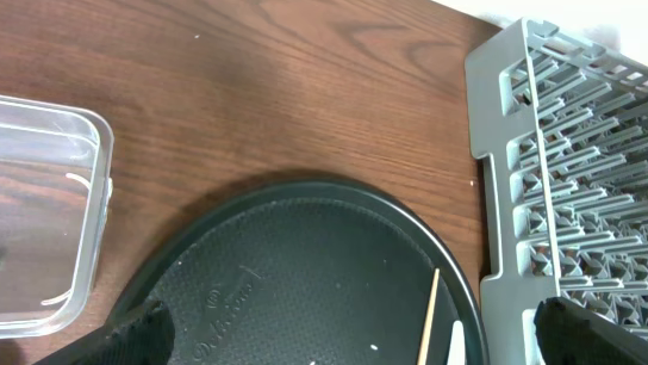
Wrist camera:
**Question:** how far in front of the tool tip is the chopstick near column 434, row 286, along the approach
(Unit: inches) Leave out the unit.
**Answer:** 10.2

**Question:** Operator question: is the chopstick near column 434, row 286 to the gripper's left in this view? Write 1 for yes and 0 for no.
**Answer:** 0

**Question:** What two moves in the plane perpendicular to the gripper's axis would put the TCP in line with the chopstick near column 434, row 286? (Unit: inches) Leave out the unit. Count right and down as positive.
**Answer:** 3.3, 8.5

